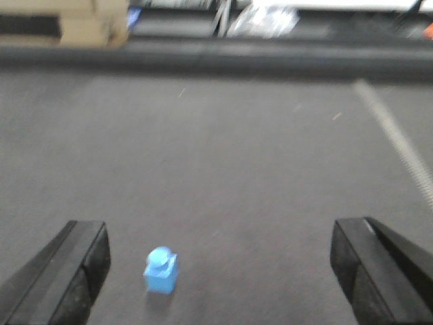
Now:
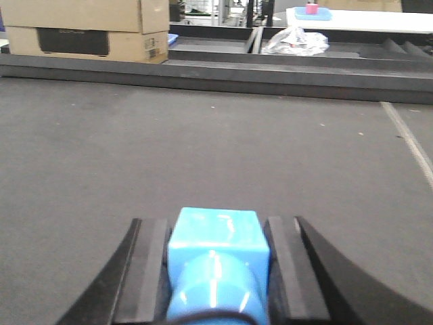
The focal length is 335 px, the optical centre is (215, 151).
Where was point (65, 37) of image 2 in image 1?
[11, 21]
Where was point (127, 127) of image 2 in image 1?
[88, 120]
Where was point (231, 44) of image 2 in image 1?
[196, 25]
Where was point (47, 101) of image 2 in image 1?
out of view
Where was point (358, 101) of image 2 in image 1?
[330, 82]
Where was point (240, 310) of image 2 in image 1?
out of view
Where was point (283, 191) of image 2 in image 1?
[261, 183]
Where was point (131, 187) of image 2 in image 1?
[96, 189]
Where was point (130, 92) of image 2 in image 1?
[90, 80]
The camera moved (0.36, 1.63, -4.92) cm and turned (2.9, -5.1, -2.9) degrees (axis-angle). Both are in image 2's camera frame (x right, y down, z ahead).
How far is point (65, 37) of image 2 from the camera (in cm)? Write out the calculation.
Match in image 1: (11, 21)
Lens distortion: small
With the camera's turn undone = (11, 21) rotated by (-2.9, 5.1, 2.9) degrees = (59, 37)
Parallax in x = 59 − 65 = -6 px, too small to triangulate
Estimated depth ≈ 109.7 cm
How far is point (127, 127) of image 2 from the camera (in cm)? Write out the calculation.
Match in image 1: (88, 120)
Lens distortion: small
With the camera's turn undone = (88, 120) rotated by (-2.9, 5.1, 2.9) degrees = (123, 132)
Parallax in y = 132 − 127 = 5 px, too small to triangulate
Estimated depth ≈ 87.3 cm
